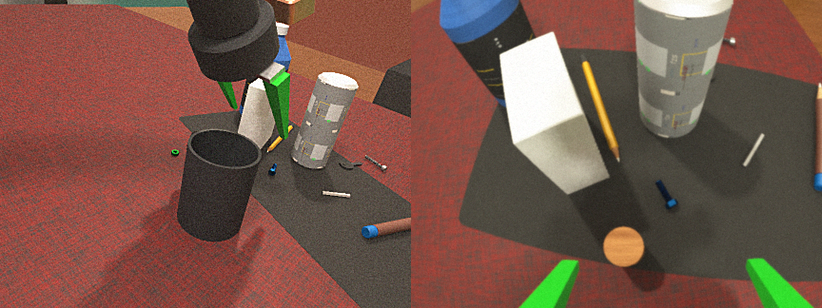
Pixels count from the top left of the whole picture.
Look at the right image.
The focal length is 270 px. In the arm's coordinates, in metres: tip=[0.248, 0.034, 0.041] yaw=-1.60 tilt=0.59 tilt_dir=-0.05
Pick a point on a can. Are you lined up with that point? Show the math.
Can: pixel (678, 43)
Spot straight below the gripper: (657, 265)
Gap right in the image: about 0.008 m
Gap up in the image: about 0.104 m
Image right, in the arm's axes = (cos(yaw), sin(yaw)) = (cos(-1.60), sin(-1.60)) = (-0.029, -1.000)
Image up, in the arm's axes = (-sin(yaw), cos(yaw)) = (1.000, -0.029)
Move = gap right * image right + gap up * image up = 0.008 * (-0.029, -1.000) + 0.104 * (1.000, -0.029) = (0.104, -0.011) m
Goal = tip + move = (0.248, 0.034) + (0.104, -0.011) = (0.352, 0.023) m
Distance to move = sqrt(0.104^2 + (-0.011)^2) = 0.105 m
Lined up (within 0.02 m)? 0.105 >= 0.02, so no
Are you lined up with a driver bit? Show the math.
Driver bit: pixel (752, 151)
Spot straight below the gripper: (657, 265)
Gap right in the image: about 0.084 m
Gap up in the image: about 0.093 m
Image right, in the arm's axes = (cos(yaw), sin(yaw)) = (cos(-1.60), sin(-1.60)) = (-0.029, -1.000)
Image up, in the arm's axes = (-sin(yaw), cos(yaw)) = (1.000, -0.029)
Move = gap right * image right + gap up * image up = 0.084 * (-0.029, -1.000) + 0.093 * (1.000, -0.029) = (0.091, -0.087) m
Goal = tip + move = (0.248, 0.034) + (0.091, -0.087) = (0.339, -0.053) m
Distance to move = sqrt(0.091^2 + (-0.087)^2) = 0.126 m
Lined up (within 0.02 m)? 0.126 >= 0.02, so no
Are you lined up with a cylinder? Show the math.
Cylinder: pixel (624, 247)
Spot straight below the gripper: (657, 265)
Gap right in the image: about -0.021 m
Gap up in the image: about 0.010 m
Image right, in the arm's axes = (cos(yaw), sin(yaw)) = (cos(-1.60), sin(-1.60)) = (-0.029, -1.000)
Image up, in the arm's axes = (-sin(yaw), cos(yaw)) = (1.000, -0.029)
Move = gap right * image right + gap up * image up = -0.021 * (-0.029, -1.000) + 0.010 * (1.000, -0.029) = (0.011, 0.021) m
Goal = tip + move = (0.248, 0.034) + (0.011, 0.021) = (0.259, 0.055) m
Distance to move = sqrt(0.011^2 + 0.021^2) = 0.024 m
Lined up (within 0.02 m)? 0.024 >= 0.02, so no
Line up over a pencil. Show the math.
Pencil: pixel (599, 107)
Spot straight below the gripper: (657, 265)
Gap right in the image: about -0.051 m
Gap up in the image: about 0.134 m
Image right, in the arm's axes = (cos(yaw), sin(yaw)) = (cos(-1.60), sin(-1.60)) = (-0.029, -1.000)
Image up, in the arm's axes = (-sin(yaw), cos(yaw)) = (1.000, -0.029)
Move = gap right * image right + gap up * image up = -0.051 * (-0.029, -1.000) + 0.134 * (1.000, -0.029) = (0.135, 0.047) m
Goal = tip + move = (0.248, 0.034) + (0.135, 0.047) = (0.383, 0.081) m
Distance to move = sqrt(0.135^2 + 0.047^2) = 0.143 m
Already lined up (within 0.02 m)? 0.143 >= 0.02, so no
